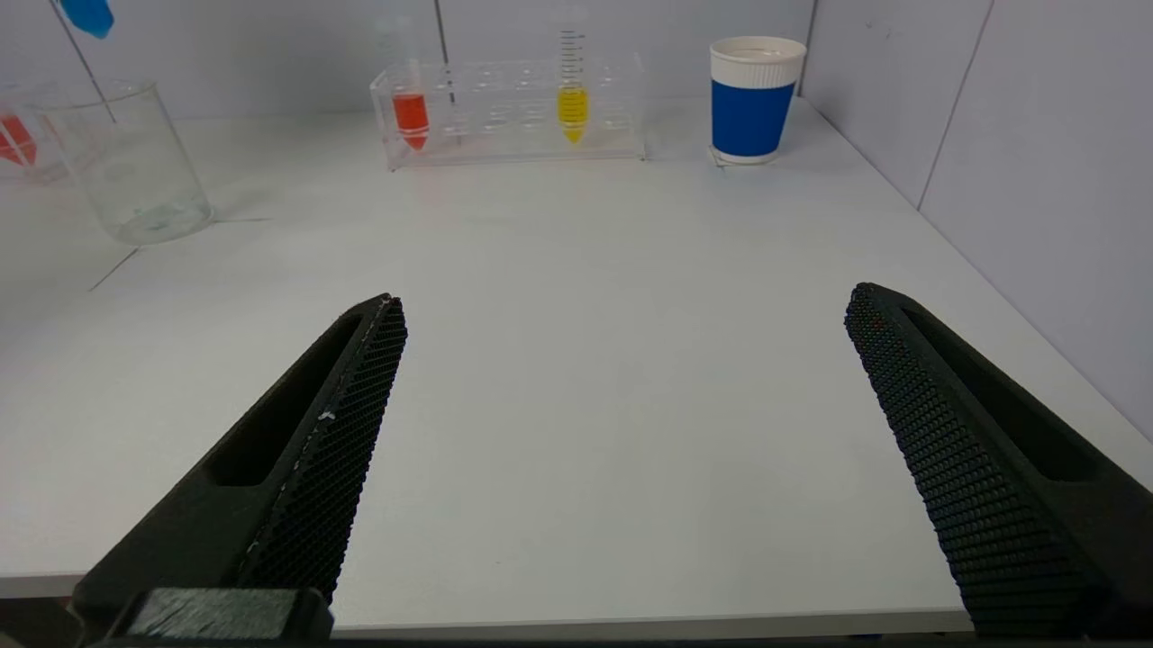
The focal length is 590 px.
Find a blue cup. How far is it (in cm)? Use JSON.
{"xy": [758, 61], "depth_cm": 45.4}
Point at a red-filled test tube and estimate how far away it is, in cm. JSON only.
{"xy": [410, 109], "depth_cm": 51.6}
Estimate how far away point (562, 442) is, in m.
0.28
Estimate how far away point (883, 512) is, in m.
0.24
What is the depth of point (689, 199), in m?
0.47
